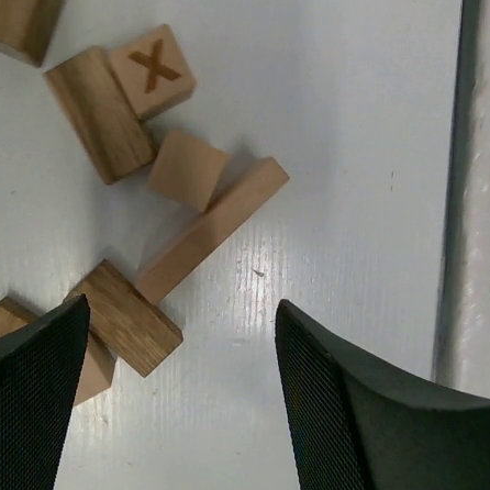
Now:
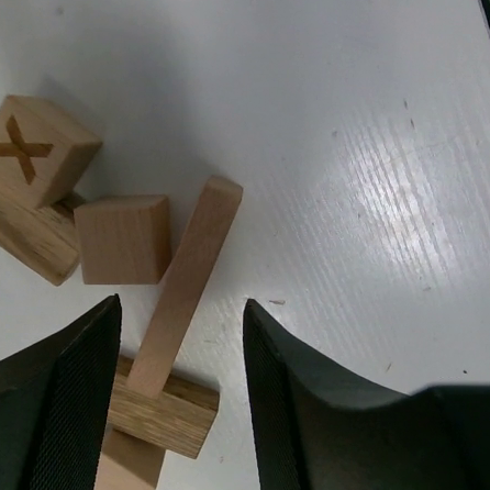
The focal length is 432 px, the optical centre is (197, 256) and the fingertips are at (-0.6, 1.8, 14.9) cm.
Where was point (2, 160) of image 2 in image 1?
[135, 65]
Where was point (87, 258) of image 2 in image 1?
[160, 169]
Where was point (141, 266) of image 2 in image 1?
[199, 194]
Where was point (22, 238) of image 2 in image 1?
[97, 134]
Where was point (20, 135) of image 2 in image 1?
[160, 56]
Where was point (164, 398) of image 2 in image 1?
[146, 313]
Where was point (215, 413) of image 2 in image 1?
[180, 343]
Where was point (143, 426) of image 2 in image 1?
[115, 333]
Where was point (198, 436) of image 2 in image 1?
[157, 357]
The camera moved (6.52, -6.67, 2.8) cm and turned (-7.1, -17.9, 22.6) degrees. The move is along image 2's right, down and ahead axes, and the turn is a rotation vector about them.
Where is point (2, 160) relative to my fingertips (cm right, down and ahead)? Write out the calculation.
In image 1: (135, 65)
Lens distortion: small
With the camera's turn undone = (135, 65) rotated by (7.1, 17.9, -22.6) degrees = (185, 18)
Parallax in x = 185 - 2 = 183 px
Pixels from centre = 185 - 197 = -12 px
Depth = (focal length · move right - pixels from centre · move ahead) / parallax = (432 · 6.52 - (-12) · 2.8) / 183 = (2816.64 - (-33.6)) / 183 = 2850.24 / 183 = 15.6 cm
Right of the camera = (x - centre x) · depth / focal length = (2 - 197) · 15.6 / 432 = -7.0 cm
Down from the camera = (y - centre y) · depth / focal length = (160 - 256) · 15.6 / 432 = -3.5 cm
Offset = (right, down, depth) - fingertips = (-7.0, -3.5, 15.6) - (-0.6, 1.8, 14.9) = (-6.4, -5.3, 0.7) cm
Between the fingers? no
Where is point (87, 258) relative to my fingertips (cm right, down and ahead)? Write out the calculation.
In image 1: (160, 169)
Lens distortion: small
With the camera's turn undone = (160, 169) rotated by (7.1, 17.9, -22.6) degrees = (251, 106)
Parallax in x = 251 - 87 = 164 px
Pixels from centre = 251 - 197 = 54 px
Depth = (focal length · move right - pixels from centre · move ahead) / parallax = (432 · 6.52 - 54 · 2.8) / 164 = (2816.64 - 151.2) / 164 = 2665.44 / 164 = 16.3 cm
Right of the camera = (x - centre x) · depth / focal length = (87 - 197) · 16.3 / 432 = -4.2 cm
Down from the camera = (y - centre y) · depth / focal length = (258 - 256) · 16.3 / 432 = 0.1 cm
Offset = (right, down, depth) - fingertips = (-4.2, 0.1, 16.3) - (-0.6, 1.8, 14.9) = (-3.6, -1.7, 1.4) cm
Between the fingers? no
